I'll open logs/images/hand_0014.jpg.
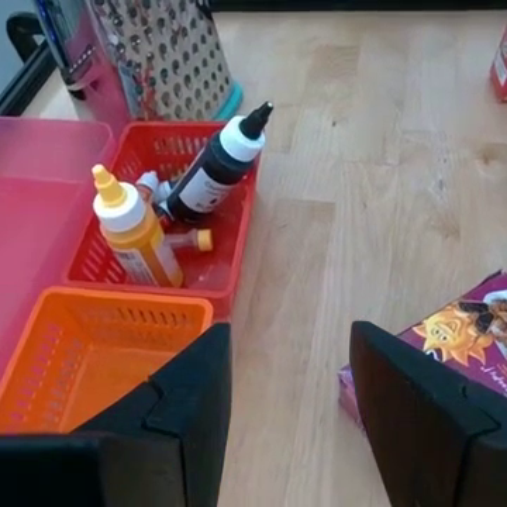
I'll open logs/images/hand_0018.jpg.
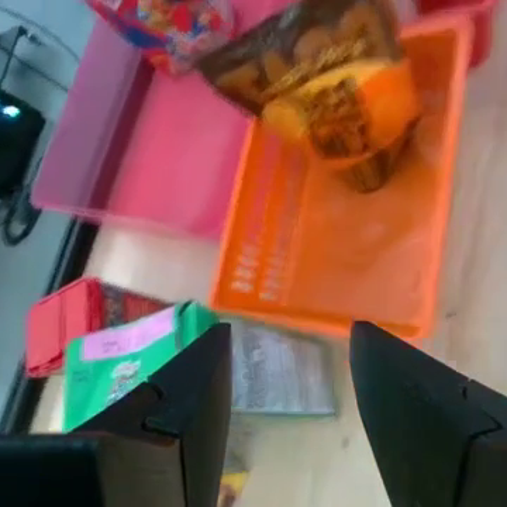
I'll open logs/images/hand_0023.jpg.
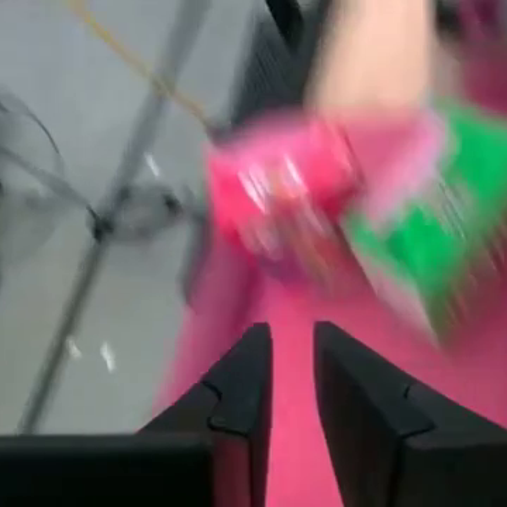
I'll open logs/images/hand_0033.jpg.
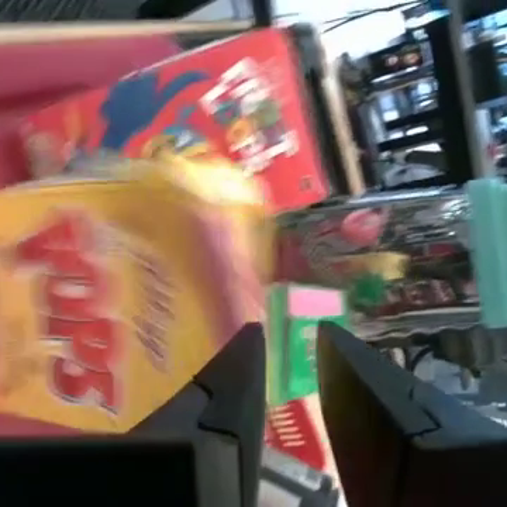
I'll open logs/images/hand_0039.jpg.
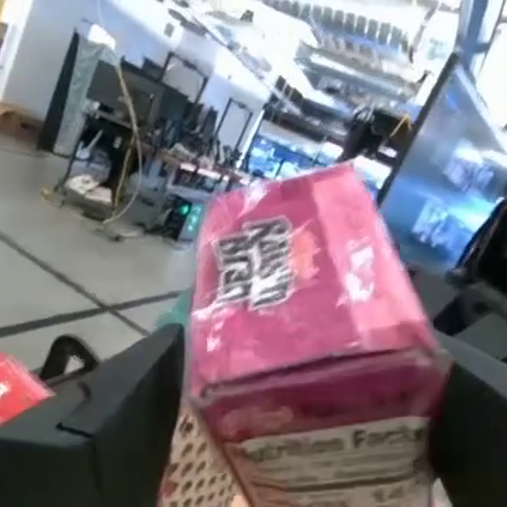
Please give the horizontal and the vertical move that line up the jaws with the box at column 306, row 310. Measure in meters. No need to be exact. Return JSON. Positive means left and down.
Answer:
{"left_m": 0.00, "down_m": -0.02}
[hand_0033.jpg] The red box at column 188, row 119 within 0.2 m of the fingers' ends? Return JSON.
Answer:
{"value": true}
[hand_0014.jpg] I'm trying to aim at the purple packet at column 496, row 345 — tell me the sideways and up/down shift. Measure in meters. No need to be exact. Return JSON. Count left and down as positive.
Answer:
{"left_m": -0.12, "down_m": 0.07}
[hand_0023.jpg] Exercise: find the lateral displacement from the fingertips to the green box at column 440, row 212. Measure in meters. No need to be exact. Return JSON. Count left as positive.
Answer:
{"left_m": -0.07}
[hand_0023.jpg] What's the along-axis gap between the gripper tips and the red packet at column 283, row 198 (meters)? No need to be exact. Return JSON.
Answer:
{"value_m": 0.11}
